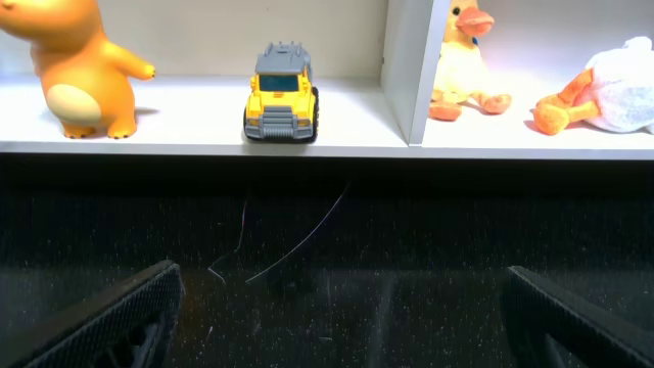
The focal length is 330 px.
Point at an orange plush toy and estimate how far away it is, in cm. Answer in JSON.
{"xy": [85, 66], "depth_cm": 26.6}
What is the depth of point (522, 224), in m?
0.363
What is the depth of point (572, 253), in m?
0.327
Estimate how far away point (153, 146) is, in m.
0.296
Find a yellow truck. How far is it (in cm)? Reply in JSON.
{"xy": [280, 117], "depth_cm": 26.8}
